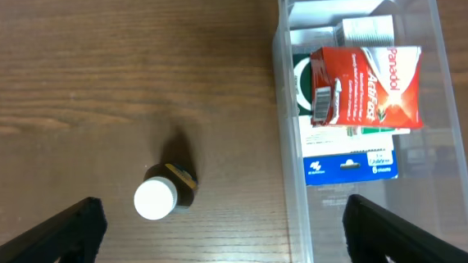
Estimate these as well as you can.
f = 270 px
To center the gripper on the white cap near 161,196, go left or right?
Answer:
left
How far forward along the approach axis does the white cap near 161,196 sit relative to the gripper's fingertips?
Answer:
about 8 centimetres
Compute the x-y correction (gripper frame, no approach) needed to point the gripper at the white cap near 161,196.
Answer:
left 4 centimetres, down 7 centimetres
